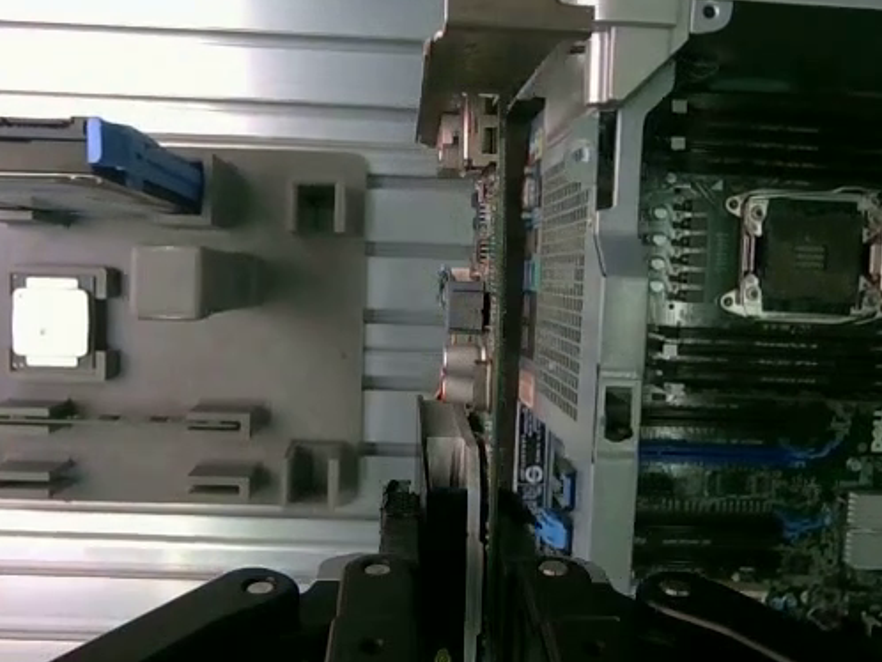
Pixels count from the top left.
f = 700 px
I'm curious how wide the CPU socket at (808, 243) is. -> Around 8.1 centimeters, I'd say.
